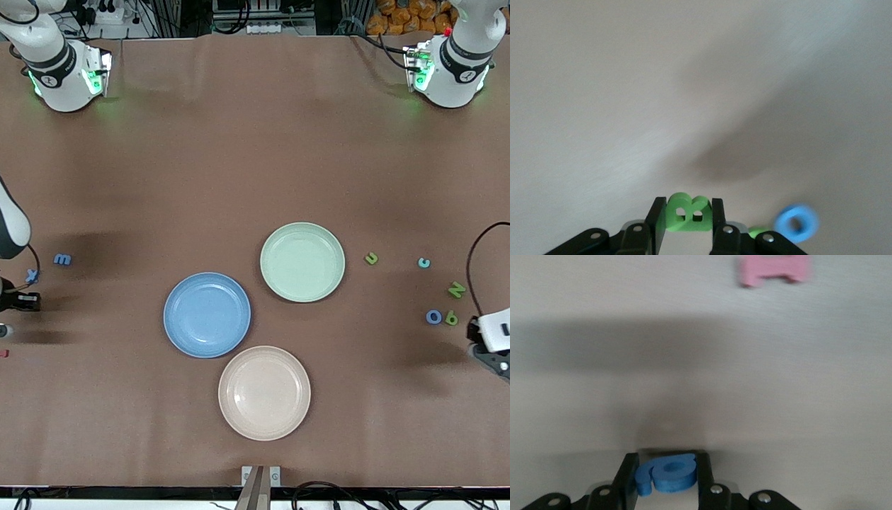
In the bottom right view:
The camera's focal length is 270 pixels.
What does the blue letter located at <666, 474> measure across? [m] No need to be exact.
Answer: 0.03
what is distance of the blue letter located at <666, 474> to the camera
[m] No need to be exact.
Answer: 0.13
